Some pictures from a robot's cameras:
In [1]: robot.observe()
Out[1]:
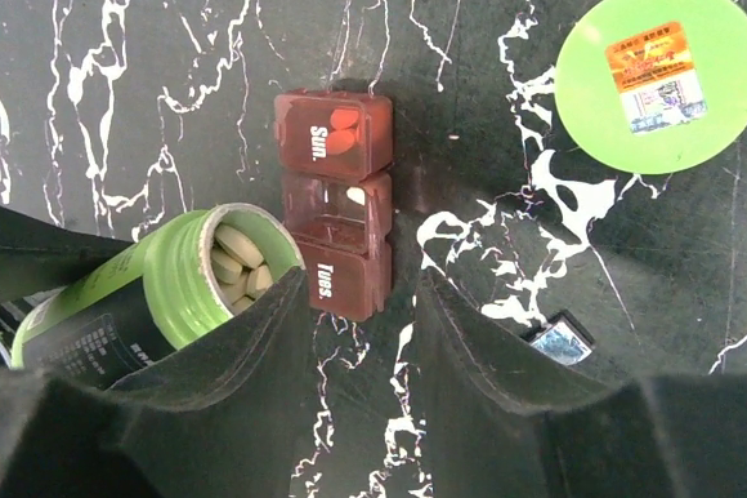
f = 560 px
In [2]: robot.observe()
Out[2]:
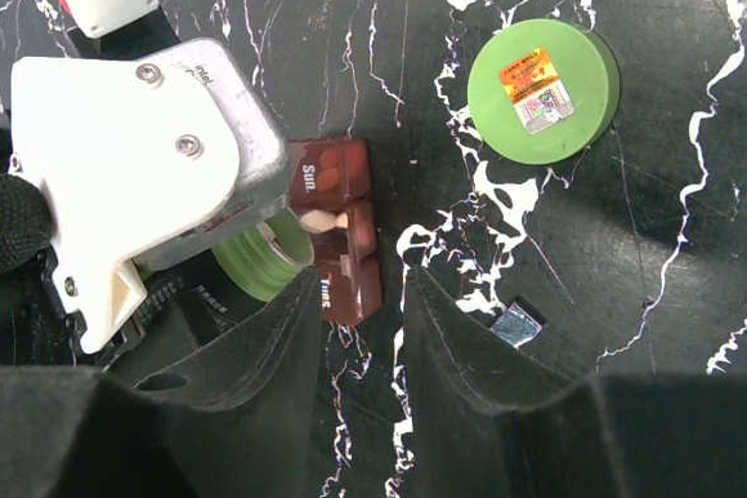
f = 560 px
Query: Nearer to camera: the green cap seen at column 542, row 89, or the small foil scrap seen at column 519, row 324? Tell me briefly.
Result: The green cap is in front.
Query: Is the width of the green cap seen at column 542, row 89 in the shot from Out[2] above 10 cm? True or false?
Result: False.
